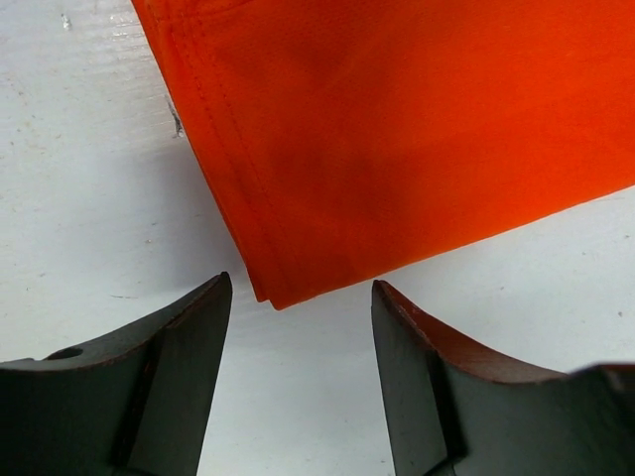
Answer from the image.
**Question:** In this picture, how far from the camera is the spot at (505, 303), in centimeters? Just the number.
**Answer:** 19.4

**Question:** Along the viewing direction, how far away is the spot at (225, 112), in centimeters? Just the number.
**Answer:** 12.9

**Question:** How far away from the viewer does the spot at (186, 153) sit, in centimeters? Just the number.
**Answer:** 13.8

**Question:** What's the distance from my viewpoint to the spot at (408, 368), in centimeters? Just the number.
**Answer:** 9.1

